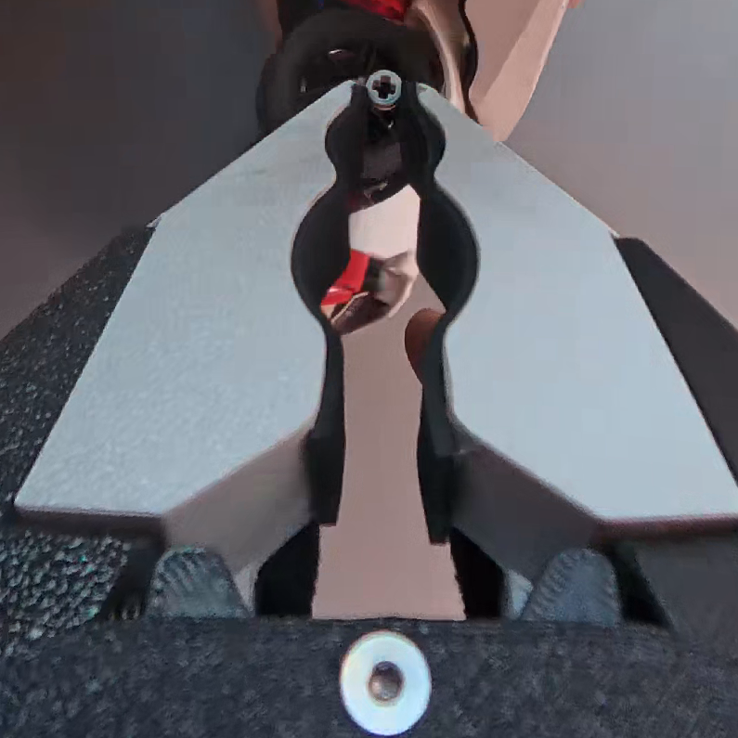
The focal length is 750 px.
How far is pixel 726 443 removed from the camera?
0.073m

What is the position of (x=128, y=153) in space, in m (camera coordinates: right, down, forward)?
(-0.093, -0.084, 0.281)

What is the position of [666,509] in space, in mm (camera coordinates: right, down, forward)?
(26, 11, 69)

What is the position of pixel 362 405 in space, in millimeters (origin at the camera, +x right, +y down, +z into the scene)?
(-2, 10, 290)

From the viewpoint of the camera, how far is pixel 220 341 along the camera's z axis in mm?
83

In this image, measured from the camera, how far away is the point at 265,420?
0.249 ft

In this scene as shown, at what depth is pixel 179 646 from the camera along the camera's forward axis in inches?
2.32

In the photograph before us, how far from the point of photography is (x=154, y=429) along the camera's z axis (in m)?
0.075

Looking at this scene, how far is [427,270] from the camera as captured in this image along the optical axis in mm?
111

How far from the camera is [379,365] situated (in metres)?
0.290

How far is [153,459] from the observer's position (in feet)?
0.241

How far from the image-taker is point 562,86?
0.299 metres

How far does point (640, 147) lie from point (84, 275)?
27.3cm
